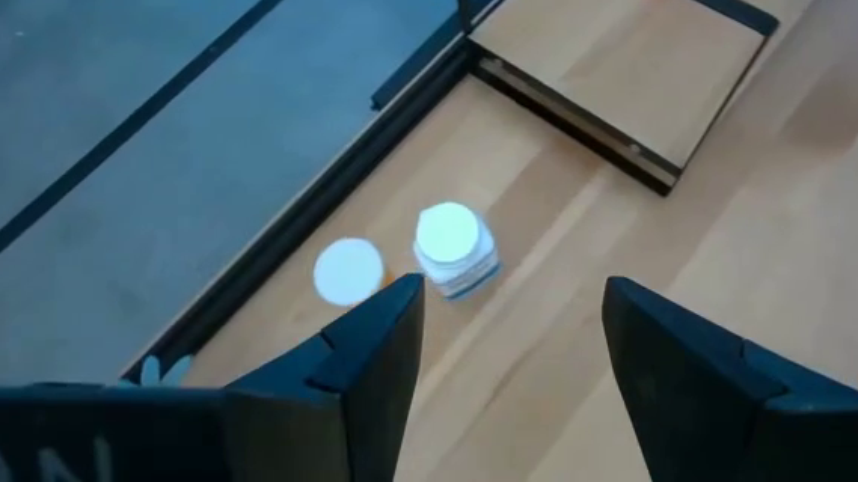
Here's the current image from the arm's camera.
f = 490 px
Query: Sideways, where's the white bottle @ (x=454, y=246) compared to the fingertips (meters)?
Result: left by 0.021 m
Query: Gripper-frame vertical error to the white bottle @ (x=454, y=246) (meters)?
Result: down by 0.062 m
